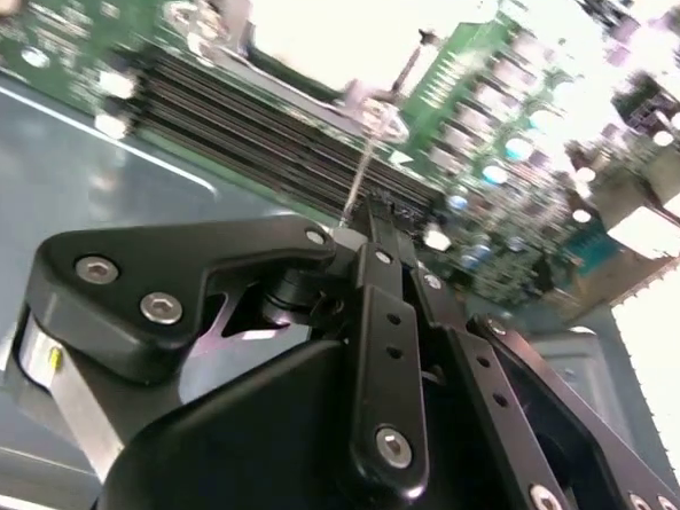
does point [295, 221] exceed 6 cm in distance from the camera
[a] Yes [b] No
[a]
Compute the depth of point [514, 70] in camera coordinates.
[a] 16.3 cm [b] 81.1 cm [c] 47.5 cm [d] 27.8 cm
[a]
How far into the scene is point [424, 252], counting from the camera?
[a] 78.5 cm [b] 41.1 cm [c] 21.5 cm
[c]
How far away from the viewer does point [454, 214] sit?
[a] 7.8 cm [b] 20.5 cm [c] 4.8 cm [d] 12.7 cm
[b]
